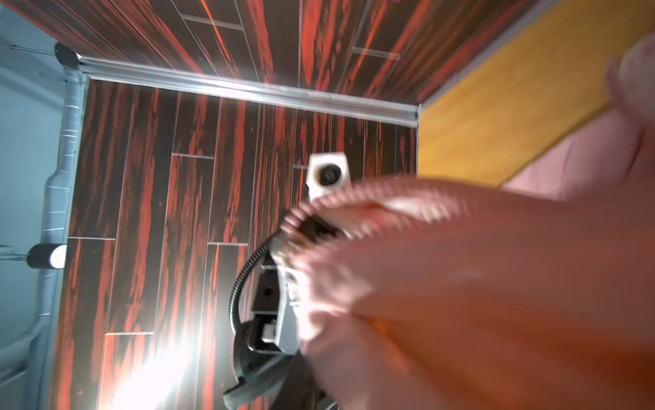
larger camera distance the point at (x=603, y=160) or the point at (x=536, y=183): point at (x=536, y=183)
the point at (x=91, y=29) depth from viewpoint (m): 0.493
range delta the point at (x=412, y=75) minus the point at (x=278, y=382) (m): 0.518
estimated depth of the point at (x=408, y=56) (m): 0.513
d(the point at (x=603, y=160), the point at (x=412, y=75)) (m): 0.431
the point at (x=536, y=183) distance from the point at (x=408, y=56) (m): 0.359
the point at (x=294, y=392) camera range (m): 0.061
